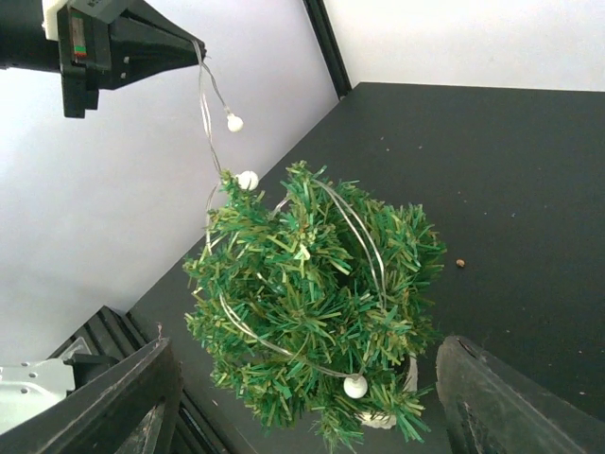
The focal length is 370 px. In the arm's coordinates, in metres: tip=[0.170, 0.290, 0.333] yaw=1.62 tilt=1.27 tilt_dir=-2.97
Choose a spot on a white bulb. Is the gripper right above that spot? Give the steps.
White bulb: pixel (355, 387)
Spot straight below the gripper: below the image
Offset right in the image: about -0.025 m
Offset up in the image: about 0.052 m
Image right, in the arm's axes = (cos(yaw), sin(yaw)) = (cos(1.62), sin(1.62)) = (-0.049, 0.999)
Image up, in the arm's axes = (-sin(yaw), cos(yaw)) = (-0.999, -0.049)
Move = offset right * image right + offset up * image up = -0.025 * (-0.049, 0.999) + 0.052 * (-0.999, -0.049) = (-0.051, -0.028) m
Goal = tip + move = (0.170, 0.290) + (-0.051, -0.028) = (0.119, 0.262) m
Distance to move = sqrt((-0.051)^2 + (-0.028)^2) = 0.058 m
Lined up (within 0.02 m)? 0.058 >= 0.02, so no
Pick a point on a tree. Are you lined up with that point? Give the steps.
Tree: pixel (293, 278)
Spot straight below the gripper: below the image
Offset right in the image: about -0.039 m
Offset up in the image: about 0.089 m
Image right, in the arm's axes = (cos(yaw), sin(yaw)) = (cos(1.62), sin(1.62)) = (-0.049, 0.999)
Image up, in the arm's axes = (-sin(yaw), cos(yaw)) = (-0.999, -0.049)
Move = offset right * image right + offset up * image up = -0.039 * (-0.049, 0.999) + 0.089 * (-0.999, -0.049) = (-0.087, -0.043) m
Goal = tip + move = (0.170, 0.290) + (-0.087, -0.043) = (0.083, 0.247) m
Distance to move = sqrt((-0.087)^2 + (-0.043)^2) = 0.097 m
Lined up (within 0.02 m)? 0.097 >= 0.02, so no
